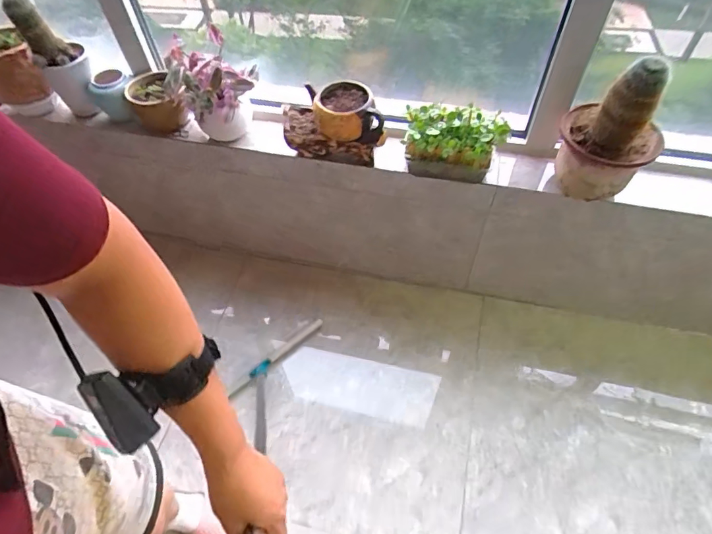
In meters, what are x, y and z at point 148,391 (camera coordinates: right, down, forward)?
(-0.174, 0.104, 0.378)

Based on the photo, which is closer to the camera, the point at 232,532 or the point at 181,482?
the point at 232,532

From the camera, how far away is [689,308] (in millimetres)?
1270

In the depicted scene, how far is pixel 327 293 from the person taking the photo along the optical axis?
1477 millimetres

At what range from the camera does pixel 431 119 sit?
1.089m

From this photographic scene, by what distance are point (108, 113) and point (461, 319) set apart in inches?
45.83

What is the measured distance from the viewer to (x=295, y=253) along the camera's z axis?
1552 mm

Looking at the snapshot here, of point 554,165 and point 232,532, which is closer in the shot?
point 232,532

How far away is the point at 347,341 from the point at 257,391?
31.8 centimetres

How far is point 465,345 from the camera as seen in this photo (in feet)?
4.502

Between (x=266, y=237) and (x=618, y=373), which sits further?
(x=266, y=237)

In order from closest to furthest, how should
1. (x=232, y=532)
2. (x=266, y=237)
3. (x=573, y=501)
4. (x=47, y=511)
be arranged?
(x=47, y=511) < (x=232, y=532) < (x=573, y=501) < (x=266, y=237)

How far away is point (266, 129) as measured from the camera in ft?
4.135

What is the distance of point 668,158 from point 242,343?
1231 mm

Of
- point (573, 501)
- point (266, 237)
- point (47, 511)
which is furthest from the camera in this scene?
point (266, 237)

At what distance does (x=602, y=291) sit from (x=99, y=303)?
1.334 metres

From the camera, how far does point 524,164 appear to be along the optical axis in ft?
3.913

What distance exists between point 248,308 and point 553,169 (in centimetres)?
96.9

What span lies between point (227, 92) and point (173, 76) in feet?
0.433

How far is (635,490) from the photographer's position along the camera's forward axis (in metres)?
1.120

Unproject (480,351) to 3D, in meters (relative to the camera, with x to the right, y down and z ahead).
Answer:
(0.375, 0.254, 1.358)

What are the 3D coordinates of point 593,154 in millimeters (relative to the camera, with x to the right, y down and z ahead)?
(521, -246, 992)

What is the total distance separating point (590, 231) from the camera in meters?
1.167
